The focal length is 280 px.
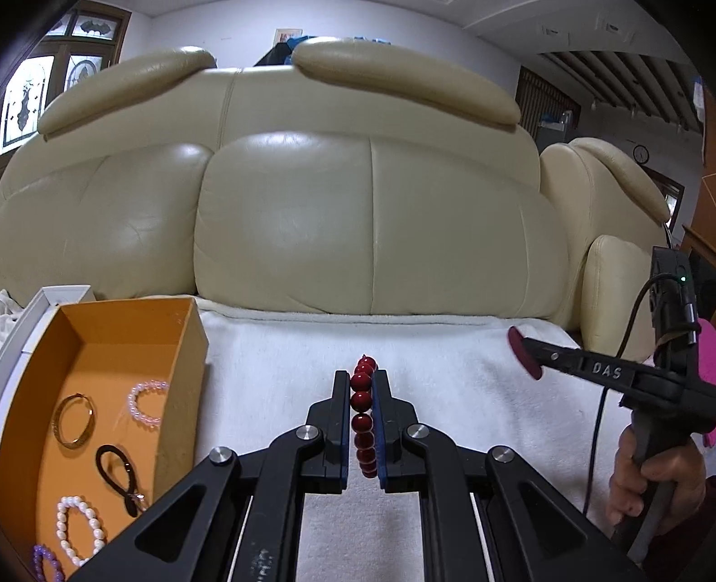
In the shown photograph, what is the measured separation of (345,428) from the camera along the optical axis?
0.080 m

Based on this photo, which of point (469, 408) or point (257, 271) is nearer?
point (469, 408)

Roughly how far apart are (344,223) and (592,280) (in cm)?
53.4

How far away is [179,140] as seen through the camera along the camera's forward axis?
1.230ft

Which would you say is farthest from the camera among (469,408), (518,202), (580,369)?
(518,202)

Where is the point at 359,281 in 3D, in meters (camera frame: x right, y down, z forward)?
(0.002, -0.012, 0.338)

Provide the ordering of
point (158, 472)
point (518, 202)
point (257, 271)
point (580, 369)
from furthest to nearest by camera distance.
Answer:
point (518, 202) → point (257, 271) → point (580, 369) → point (158, 472)

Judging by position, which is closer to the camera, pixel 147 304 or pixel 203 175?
pixel 147 304

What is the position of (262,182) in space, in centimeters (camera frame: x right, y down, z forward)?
(-12.6, -14.5, 33.5)

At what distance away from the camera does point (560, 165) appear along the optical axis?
508 millimetres

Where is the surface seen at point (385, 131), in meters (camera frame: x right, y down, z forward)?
(0.050, -0.287, 0.439)

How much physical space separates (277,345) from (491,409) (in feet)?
0.789

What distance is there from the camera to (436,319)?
14.44 inches

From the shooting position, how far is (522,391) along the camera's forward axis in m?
0.273

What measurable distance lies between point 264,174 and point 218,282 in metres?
0.155

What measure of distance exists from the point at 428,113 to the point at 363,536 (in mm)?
617

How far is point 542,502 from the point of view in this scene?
4.2cm

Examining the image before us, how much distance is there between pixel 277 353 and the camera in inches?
10.95

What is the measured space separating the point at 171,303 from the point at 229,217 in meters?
0.158

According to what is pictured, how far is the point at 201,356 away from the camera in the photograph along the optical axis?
0.724ft

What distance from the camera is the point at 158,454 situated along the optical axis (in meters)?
0.109

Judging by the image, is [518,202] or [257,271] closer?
[257,271]

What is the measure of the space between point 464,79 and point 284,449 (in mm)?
637
